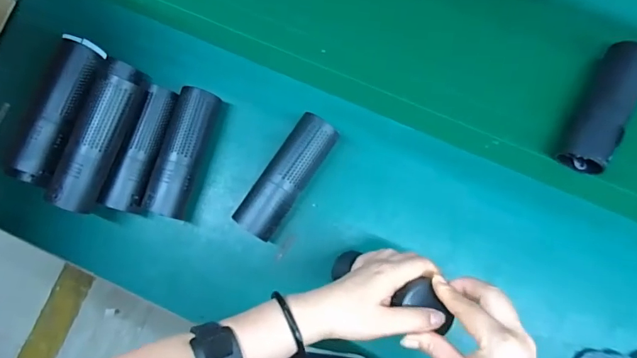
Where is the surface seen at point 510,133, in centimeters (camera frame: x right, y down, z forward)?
(25.1, -6.0, 60.1)

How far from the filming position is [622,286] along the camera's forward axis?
0.571 meters

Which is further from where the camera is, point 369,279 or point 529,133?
point 529,133

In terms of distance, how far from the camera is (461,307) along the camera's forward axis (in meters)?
0.365

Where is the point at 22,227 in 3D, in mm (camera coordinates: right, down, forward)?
(-411, 67, 584)

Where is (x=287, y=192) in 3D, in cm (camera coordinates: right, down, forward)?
(-3.8, 1.6, 53.0)

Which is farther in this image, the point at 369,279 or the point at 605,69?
the point at 605,69

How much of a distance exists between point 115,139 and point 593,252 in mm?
600

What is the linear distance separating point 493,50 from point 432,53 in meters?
0.081

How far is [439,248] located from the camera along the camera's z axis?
572 mm

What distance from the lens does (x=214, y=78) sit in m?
0.611

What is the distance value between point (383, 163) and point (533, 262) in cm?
22.1

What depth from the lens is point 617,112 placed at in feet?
1.802

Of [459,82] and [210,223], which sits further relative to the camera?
[459,82]

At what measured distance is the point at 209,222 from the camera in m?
0.572

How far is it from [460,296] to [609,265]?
310 millimetres

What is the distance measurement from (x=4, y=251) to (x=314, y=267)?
1.198m

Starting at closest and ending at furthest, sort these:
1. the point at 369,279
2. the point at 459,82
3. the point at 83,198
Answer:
the point at 369,279, the point at 83,198, the point at 459,82

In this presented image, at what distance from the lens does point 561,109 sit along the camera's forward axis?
1.939 feet

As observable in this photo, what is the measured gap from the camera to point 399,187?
58.0 centimetres

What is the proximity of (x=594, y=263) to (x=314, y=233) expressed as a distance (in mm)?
346

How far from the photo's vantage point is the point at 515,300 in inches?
22.34

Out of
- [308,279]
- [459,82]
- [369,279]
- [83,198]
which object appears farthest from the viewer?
[459,82]
